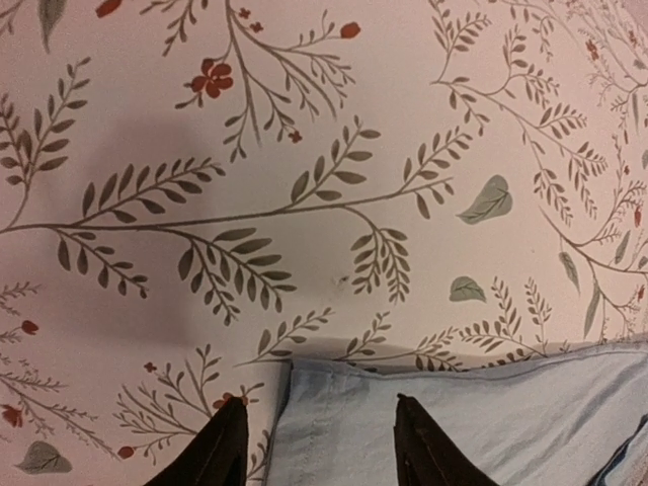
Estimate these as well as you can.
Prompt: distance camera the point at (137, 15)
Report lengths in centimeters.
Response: 8.6

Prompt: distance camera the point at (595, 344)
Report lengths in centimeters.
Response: 18.5

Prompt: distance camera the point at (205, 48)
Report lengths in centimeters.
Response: 9.5

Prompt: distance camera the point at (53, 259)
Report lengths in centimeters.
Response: 9.0

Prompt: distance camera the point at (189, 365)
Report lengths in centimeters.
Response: 10.8

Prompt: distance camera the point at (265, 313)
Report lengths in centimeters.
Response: 11.3

